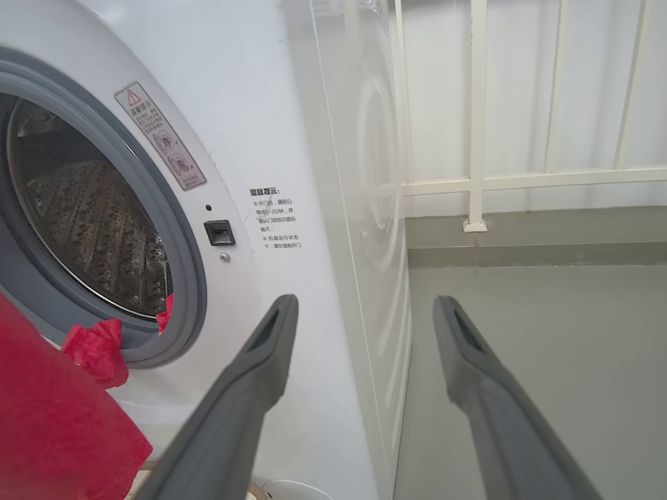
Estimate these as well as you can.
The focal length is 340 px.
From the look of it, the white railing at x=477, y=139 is 103.7 cm from the camera.
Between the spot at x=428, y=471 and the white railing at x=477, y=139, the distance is 91.6 cm.
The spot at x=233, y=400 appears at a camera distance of 7.1 cm.
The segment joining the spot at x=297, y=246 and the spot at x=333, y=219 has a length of 3.5 cm.
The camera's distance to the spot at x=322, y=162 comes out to 24.6 cm.
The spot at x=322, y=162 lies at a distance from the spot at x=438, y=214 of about 111.3 cm.
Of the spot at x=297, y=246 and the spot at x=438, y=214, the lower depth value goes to the spot at x=297, y=246.
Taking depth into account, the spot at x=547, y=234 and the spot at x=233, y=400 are 119.5 cm apart.
